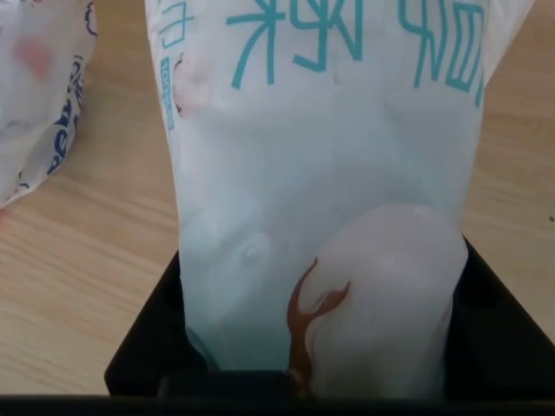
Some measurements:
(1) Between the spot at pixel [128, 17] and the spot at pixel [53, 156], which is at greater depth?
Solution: the spot at pixel [128, 17]
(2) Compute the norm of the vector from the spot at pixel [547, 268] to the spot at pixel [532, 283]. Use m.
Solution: about 0.012 metres
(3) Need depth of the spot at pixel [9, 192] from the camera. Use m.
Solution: about 0.206 metres
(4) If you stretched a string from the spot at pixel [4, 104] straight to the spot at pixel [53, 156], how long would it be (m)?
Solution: about 0.049 metres
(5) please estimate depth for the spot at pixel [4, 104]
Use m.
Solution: about 0.200 metres
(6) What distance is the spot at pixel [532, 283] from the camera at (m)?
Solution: about 0.183 metres
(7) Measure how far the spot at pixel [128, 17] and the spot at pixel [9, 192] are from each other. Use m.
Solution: about 0.184 metres
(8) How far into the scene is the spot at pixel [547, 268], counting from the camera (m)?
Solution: about 0.186 metres
